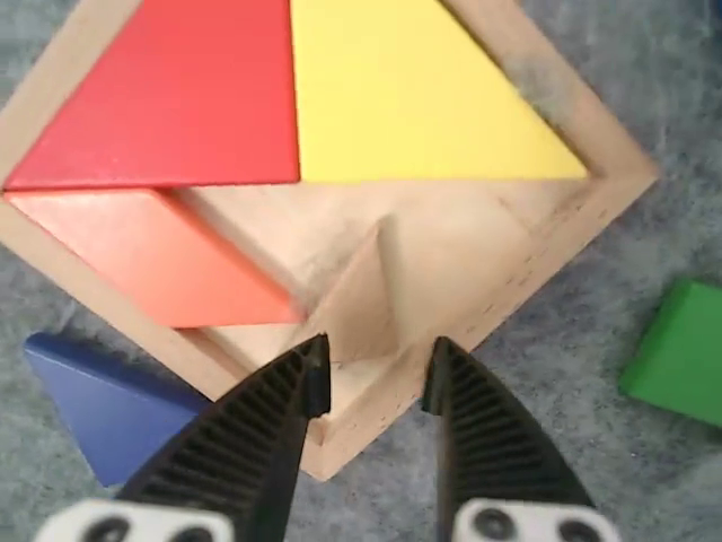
1. Which of these two is further from the camera: point (50, 105), point (131, 420)?
Point (131, 420).
2. What's the depth of point (590, 360) in this frame? Round it. Spell it out.
Six inches.
3. How far is point (662, 302) from me, looking through this camera? Round it. Spell it out.
Six inches.
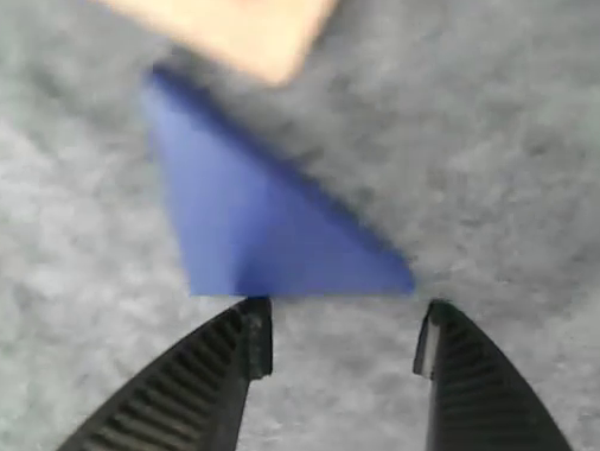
4. Which of these two is further from the camera: point (436, 129), point (106, 294)?
Point (106, 294).
5. What's the depth of point (426, 395) in this frame? Round it. Spell it out.
Six inches.
6. How far is point (369, 183) from me, looking through this camera? Round it. Spell it out.
Four inches.
